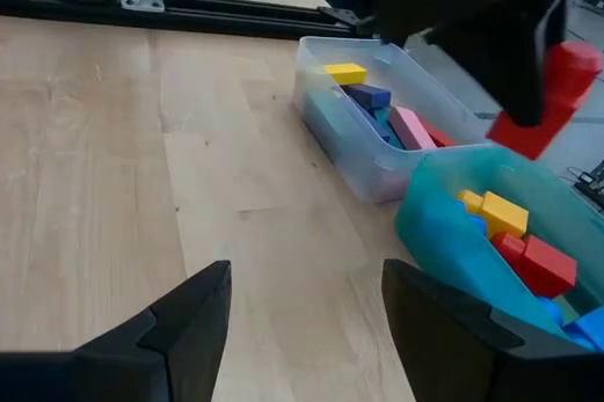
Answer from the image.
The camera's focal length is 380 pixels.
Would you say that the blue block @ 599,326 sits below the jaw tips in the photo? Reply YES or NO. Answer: YES
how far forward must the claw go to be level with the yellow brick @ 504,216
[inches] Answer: approximately 7.7 in
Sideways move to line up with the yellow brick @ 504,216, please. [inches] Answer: 7.2 in to the right
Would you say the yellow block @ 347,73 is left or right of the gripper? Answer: right
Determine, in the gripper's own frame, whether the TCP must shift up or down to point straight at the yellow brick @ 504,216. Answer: down
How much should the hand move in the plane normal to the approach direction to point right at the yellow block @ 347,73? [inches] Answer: 2.7 in to the right; 2.0 in up
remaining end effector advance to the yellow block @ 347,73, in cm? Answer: approximately 33.1 cm
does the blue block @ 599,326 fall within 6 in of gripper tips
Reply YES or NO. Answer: NO
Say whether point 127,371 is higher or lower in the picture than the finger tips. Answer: lower
